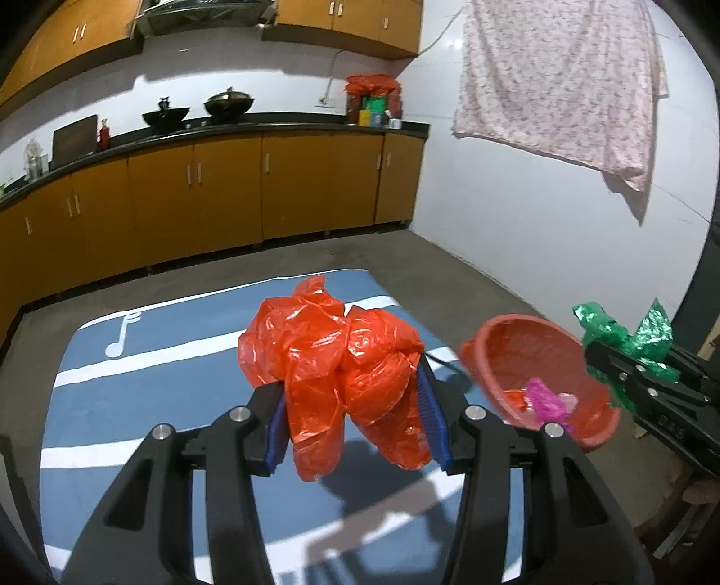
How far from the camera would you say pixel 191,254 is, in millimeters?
1368 mm
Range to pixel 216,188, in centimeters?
126.0 cm
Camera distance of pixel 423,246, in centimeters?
190.1 cm
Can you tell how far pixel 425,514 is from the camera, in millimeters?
172 mm
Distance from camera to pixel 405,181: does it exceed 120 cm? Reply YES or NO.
YES
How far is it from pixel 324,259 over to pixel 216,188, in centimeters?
74.8 cm
